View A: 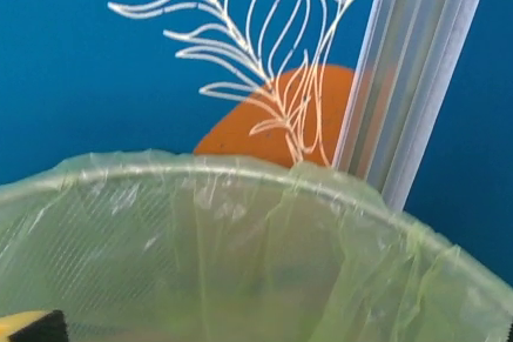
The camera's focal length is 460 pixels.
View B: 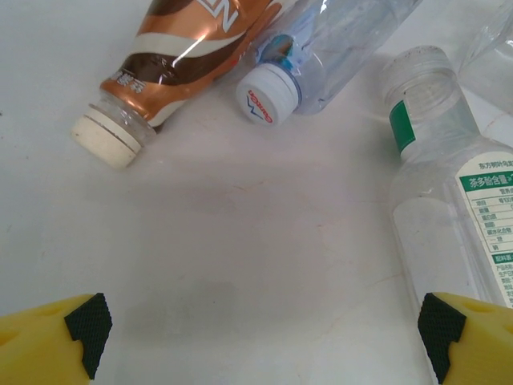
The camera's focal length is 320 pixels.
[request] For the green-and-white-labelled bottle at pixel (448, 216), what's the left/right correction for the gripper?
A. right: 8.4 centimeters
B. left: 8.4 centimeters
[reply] A
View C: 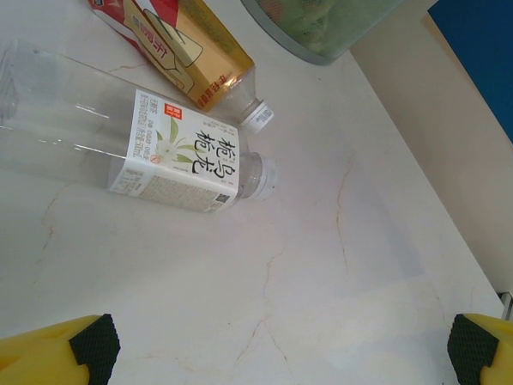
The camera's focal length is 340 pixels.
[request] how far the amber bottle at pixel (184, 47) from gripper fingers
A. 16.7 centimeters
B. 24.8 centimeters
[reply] B
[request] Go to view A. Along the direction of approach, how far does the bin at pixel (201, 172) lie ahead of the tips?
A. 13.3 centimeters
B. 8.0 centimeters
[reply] A
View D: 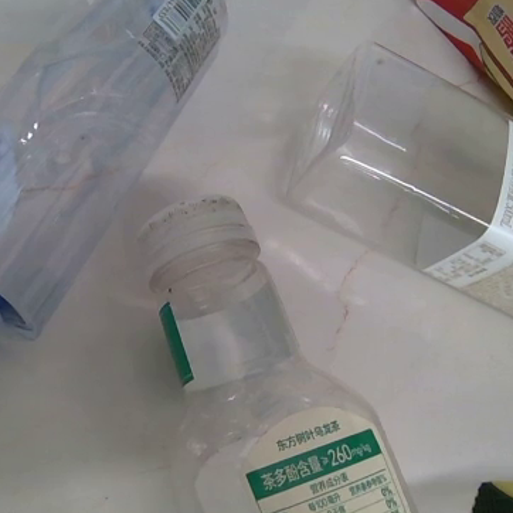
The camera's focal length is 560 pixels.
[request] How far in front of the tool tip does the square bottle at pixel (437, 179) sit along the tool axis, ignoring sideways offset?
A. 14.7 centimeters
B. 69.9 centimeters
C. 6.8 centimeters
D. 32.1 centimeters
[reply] A
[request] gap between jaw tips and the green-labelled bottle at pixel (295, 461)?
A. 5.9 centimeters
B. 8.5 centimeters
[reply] A
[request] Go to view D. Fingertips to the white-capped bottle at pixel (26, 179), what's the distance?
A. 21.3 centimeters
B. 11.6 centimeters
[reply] B
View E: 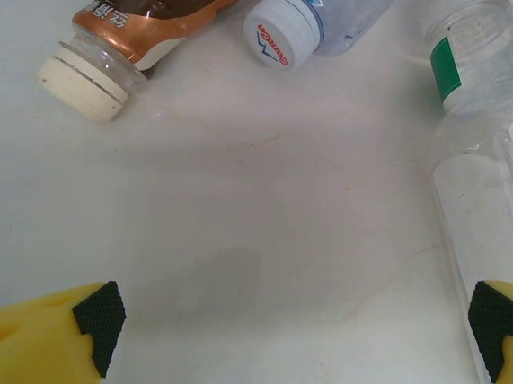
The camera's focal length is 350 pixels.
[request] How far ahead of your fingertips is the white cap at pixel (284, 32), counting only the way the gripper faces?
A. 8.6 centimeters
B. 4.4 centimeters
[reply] A
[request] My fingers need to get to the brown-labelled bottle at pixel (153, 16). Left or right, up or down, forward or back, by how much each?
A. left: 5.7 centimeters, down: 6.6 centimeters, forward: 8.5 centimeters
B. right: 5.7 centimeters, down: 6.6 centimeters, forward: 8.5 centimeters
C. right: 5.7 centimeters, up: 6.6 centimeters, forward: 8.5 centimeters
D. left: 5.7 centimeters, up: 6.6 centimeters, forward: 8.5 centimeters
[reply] D
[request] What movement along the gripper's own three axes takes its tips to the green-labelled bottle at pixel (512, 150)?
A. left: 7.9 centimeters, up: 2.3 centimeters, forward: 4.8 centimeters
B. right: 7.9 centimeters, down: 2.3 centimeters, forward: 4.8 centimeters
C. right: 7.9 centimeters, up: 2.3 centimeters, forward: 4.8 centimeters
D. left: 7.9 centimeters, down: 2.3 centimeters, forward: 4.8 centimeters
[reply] C
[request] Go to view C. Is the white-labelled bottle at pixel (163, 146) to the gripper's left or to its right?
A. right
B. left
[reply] B
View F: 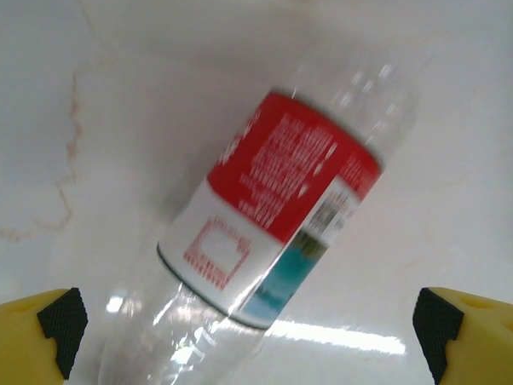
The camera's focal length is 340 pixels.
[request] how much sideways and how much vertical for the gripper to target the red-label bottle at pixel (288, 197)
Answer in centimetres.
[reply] right: 1.6 centimeters, up: 0.9 centimeters
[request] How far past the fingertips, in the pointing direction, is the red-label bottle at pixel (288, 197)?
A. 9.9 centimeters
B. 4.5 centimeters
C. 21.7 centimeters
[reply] B
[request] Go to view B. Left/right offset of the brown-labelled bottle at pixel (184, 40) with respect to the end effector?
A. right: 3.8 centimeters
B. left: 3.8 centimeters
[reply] B
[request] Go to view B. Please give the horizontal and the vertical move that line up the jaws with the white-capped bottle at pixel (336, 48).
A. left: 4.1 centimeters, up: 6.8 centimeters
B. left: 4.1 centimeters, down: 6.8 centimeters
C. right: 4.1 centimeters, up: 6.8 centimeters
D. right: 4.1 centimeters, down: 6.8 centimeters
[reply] C
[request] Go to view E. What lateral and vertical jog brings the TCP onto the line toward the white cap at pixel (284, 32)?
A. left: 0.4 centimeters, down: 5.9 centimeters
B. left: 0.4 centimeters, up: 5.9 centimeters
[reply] B
